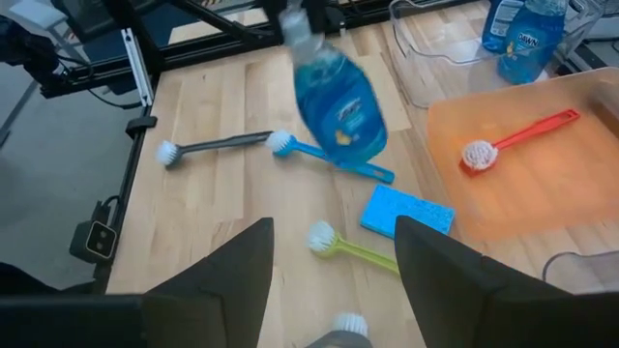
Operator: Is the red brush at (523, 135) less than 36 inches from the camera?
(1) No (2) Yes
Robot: 2
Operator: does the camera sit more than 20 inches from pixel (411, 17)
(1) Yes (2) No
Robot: 1
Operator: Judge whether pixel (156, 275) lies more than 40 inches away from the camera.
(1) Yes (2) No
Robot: 2
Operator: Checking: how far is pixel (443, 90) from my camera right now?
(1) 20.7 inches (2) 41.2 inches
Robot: 1
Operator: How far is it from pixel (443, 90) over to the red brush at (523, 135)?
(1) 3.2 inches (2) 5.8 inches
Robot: 2
